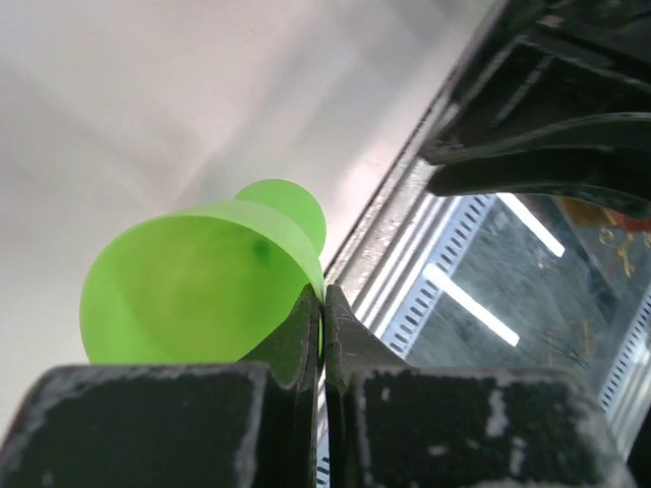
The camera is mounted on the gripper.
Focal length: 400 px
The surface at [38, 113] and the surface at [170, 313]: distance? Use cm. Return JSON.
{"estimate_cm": 23}
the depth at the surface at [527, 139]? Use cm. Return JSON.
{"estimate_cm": 20}
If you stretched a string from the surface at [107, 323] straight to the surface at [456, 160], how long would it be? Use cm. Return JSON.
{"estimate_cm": 18}
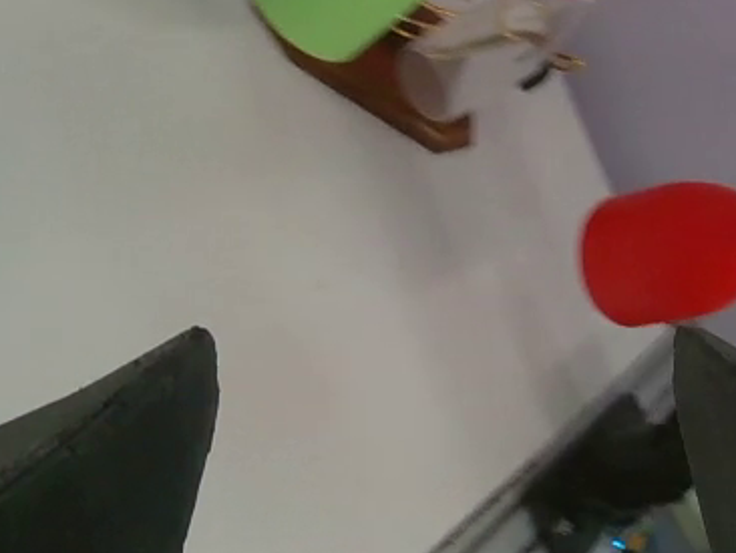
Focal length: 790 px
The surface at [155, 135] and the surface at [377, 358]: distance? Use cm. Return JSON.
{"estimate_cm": 19}
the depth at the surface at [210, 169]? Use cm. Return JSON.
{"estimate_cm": 46}
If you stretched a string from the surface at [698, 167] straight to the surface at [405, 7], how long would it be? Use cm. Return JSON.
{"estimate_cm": 53}
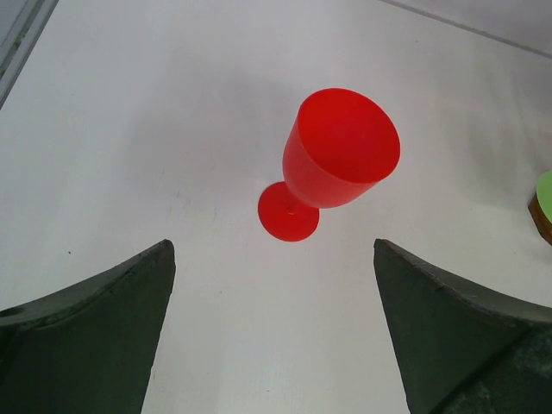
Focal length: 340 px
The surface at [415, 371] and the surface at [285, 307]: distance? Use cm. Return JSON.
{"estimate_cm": 26}
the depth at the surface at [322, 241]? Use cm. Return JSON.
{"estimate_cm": 40}
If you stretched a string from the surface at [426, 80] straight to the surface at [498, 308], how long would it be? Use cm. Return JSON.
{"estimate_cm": 55}
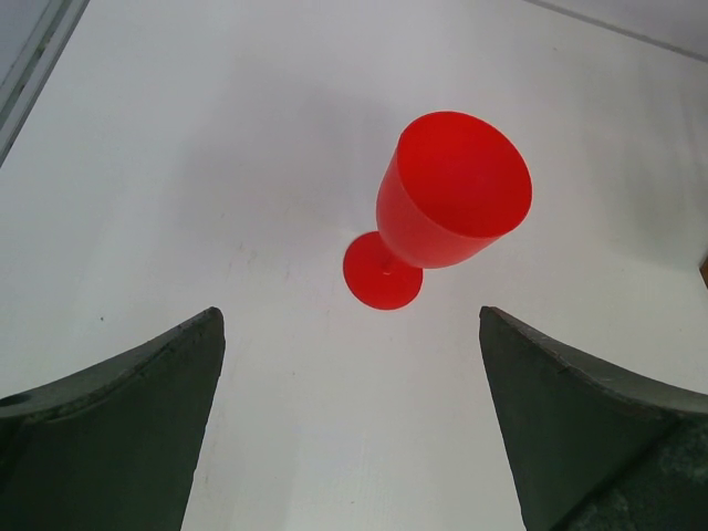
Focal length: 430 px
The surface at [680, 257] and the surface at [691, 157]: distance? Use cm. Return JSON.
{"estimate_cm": 15}
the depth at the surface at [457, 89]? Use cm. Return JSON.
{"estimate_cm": 49}
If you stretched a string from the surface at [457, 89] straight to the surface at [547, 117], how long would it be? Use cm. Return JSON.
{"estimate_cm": 11}
